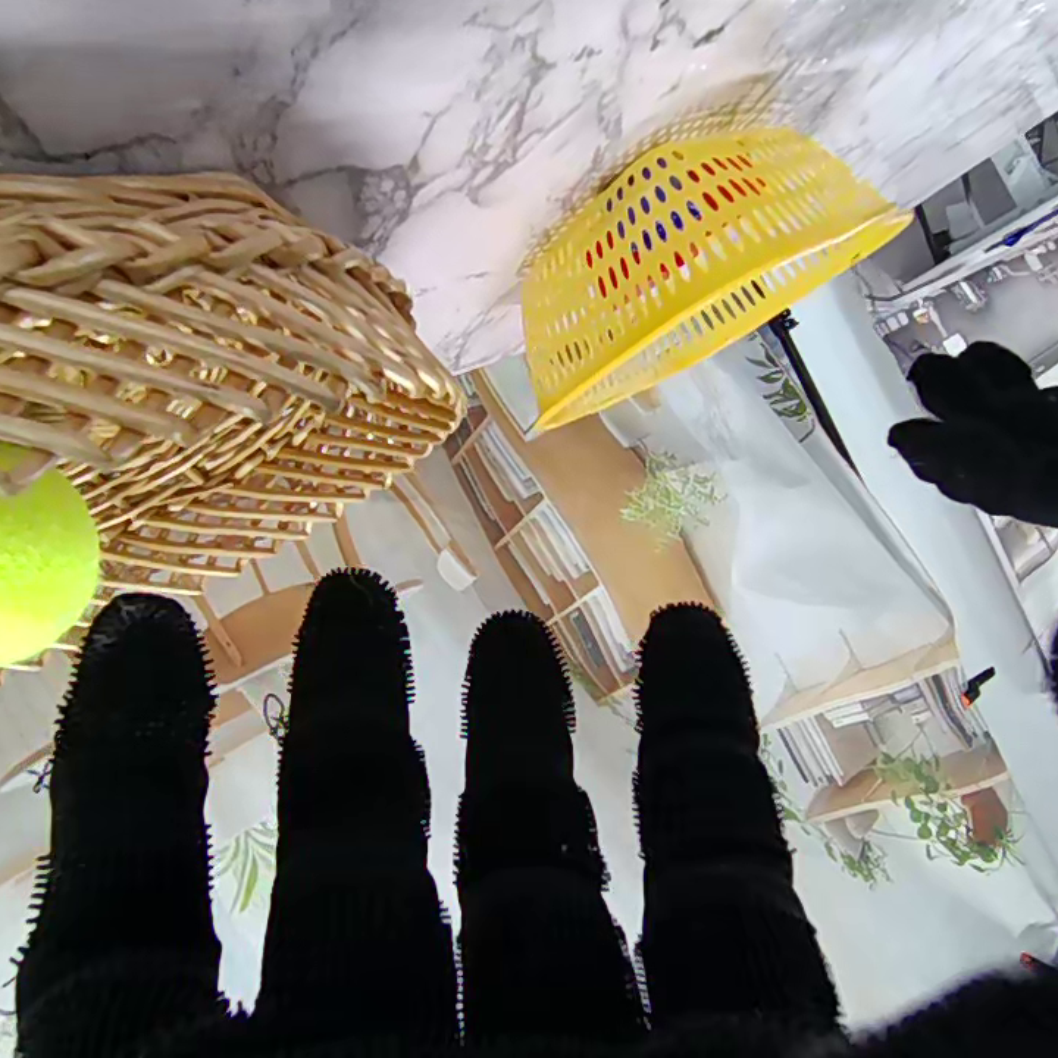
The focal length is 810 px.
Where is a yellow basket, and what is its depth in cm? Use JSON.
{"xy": [735, 218], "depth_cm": 30.0}
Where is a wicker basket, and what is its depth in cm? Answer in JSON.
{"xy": [115, 321], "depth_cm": 14.2}
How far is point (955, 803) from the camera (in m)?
1.193
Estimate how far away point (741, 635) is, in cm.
111.9
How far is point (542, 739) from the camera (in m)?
0.129
